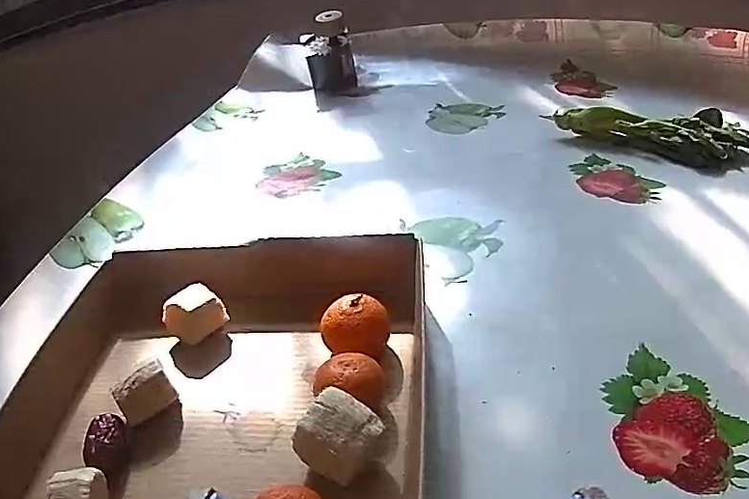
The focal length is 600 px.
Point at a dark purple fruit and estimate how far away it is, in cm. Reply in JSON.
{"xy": [107, 444], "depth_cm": 25.2}
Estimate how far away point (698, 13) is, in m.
1.071
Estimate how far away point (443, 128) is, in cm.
54.6
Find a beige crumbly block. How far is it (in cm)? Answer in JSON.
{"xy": [338, 435], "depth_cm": 23.3}
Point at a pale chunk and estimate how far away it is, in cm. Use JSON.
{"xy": [74, 491], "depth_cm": 22.0}
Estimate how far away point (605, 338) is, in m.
0.307
